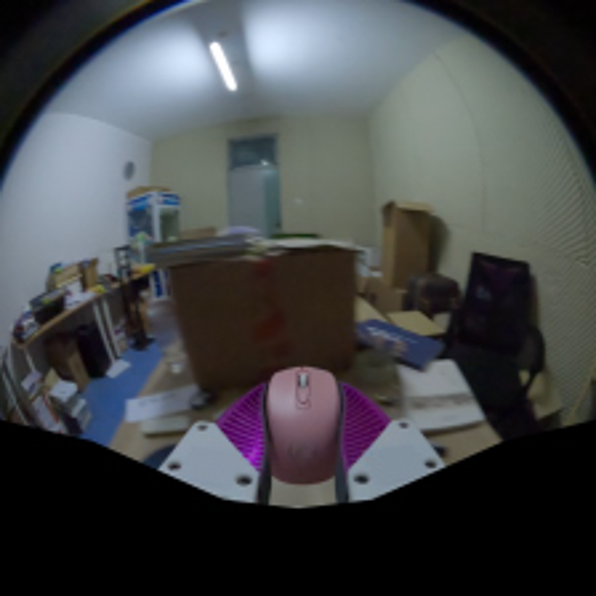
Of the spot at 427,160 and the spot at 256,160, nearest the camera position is the spot at 427,160.
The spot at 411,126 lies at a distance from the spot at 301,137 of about 6.2 ft.
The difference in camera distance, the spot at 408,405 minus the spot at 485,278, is -2.0 ft.
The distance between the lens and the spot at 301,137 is 10.3 ft.
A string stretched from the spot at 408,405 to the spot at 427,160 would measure 7.9 ft.
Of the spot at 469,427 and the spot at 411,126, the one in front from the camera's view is the spot at 469,427.
